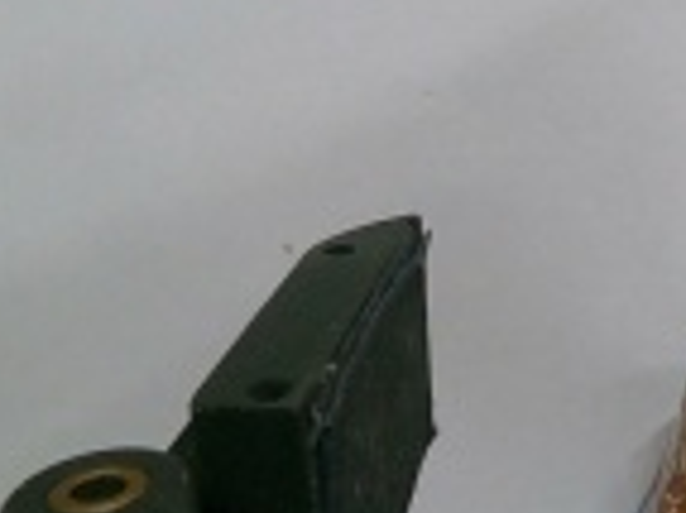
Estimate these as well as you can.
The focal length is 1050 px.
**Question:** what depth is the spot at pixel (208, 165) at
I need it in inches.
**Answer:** 10.2 in

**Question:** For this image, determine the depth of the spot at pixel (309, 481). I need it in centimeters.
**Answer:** 7.5 cm

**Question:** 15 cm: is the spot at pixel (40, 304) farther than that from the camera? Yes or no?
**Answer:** Yes

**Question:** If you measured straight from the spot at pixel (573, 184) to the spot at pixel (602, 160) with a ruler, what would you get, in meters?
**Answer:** 0.013 m

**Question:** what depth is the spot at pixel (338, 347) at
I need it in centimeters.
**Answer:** 8.4 cm

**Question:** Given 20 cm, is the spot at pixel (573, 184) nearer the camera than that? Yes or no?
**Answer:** No

